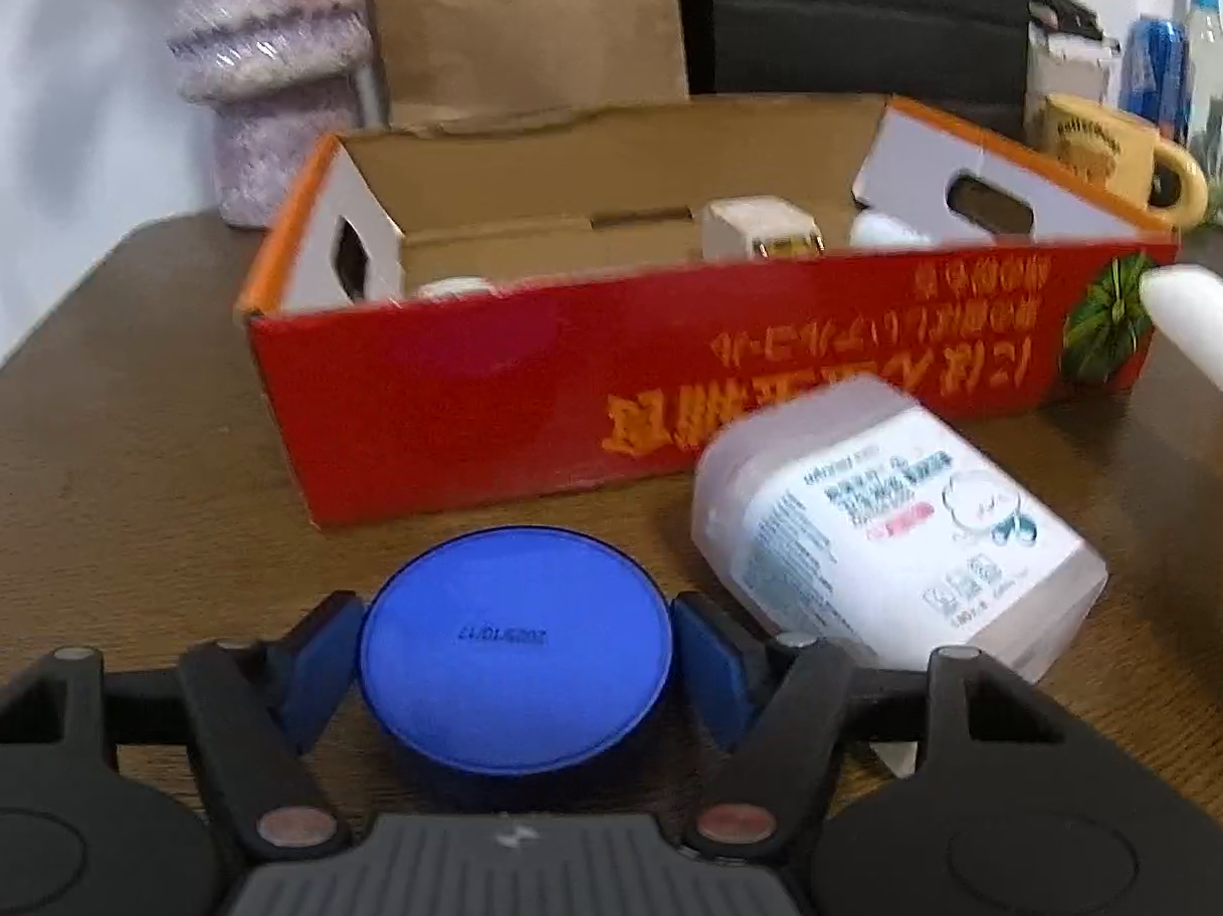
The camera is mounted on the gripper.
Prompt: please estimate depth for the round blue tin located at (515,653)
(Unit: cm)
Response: 14.2 cm

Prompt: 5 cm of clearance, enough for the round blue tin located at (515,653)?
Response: nope

